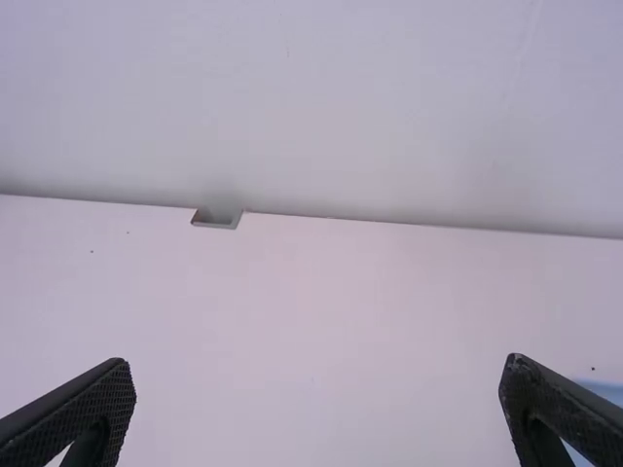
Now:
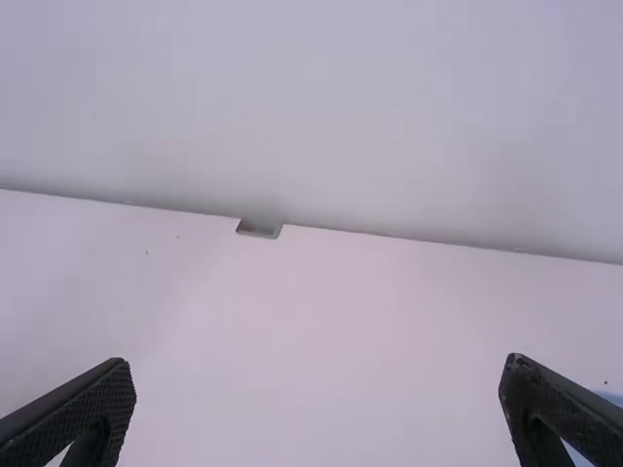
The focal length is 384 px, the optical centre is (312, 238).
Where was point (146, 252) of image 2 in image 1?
[90, 251]
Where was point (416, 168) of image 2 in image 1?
[381, 143]
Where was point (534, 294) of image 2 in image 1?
[515, 275]
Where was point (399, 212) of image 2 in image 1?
[367, 193]
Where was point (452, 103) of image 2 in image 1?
[415, 65]
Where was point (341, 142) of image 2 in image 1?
[296, 117]
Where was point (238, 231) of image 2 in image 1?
[194, 222]
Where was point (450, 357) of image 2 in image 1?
[425, 351]
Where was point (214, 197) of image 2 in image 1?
[166, 186]
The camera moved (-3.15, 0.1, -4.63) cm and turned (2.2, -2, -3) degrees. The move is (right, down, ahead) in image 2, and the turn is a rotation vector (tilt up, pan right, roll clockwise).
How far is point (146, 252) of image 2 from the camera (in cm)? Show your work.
Match in image 1: (90, 251)
Lens distortion: small
Corrected for the turn = (90, 251) rotated by (-2.2, 2, 3) degrees = (106, 254)
Disparity in x = 106 - 146 = -40 px
Pixels from centre = 106 - 312 = -206 px
Depth = (focal length * move right - pixels from centre * move ahead) / disparity = (384 * (-3.15) - (-206) * (-4.63)) / (-40) = (-1209.6 - 953.78) / (-40) = -2163.38 / (-40) = 54.1 cm
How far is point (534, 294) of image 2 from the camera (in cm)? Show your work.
Match in image 1: (515, 275)
Lens distortion: small
Corrected for the turn = (515, 275) rotated by (-2.2, 2, 3) degrees = (531, 302)
Disparity in y = 302 - 294 = 8 px, too small to triangulate
Estimated depth ≈ 44.3 cm
